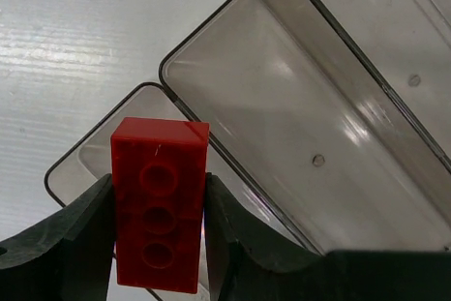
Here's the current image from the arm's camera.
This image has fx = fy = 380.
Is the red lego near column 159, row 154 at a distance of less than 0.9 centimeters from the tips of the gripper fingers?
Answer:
No
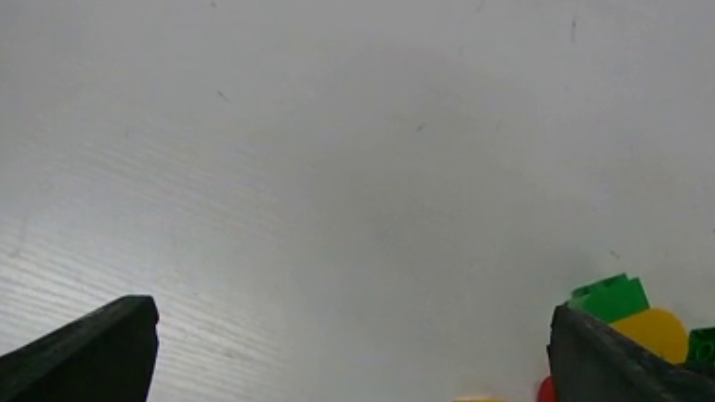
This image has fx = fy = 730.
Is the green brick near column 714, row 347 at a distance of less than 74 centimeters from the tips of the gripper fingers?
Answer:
Yes
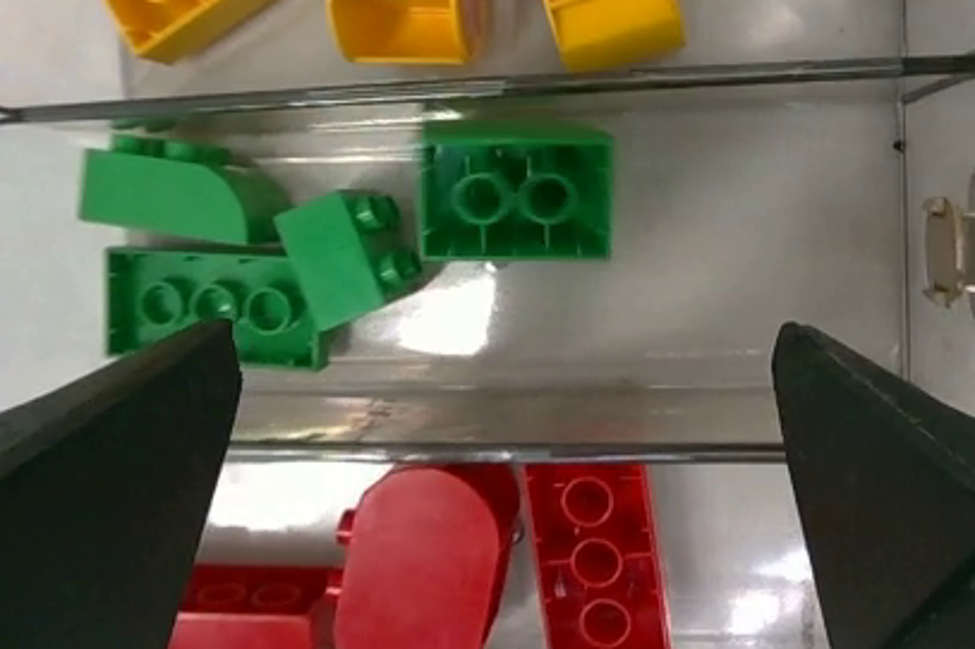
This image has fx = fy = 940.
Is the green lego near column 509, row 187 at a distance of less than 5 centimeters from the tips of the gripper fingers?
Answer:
No
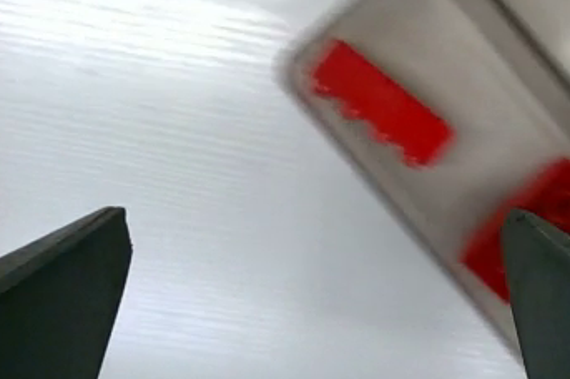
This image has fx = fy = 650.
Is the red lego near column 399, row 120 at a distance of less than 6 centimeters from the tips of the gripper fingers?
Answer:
No
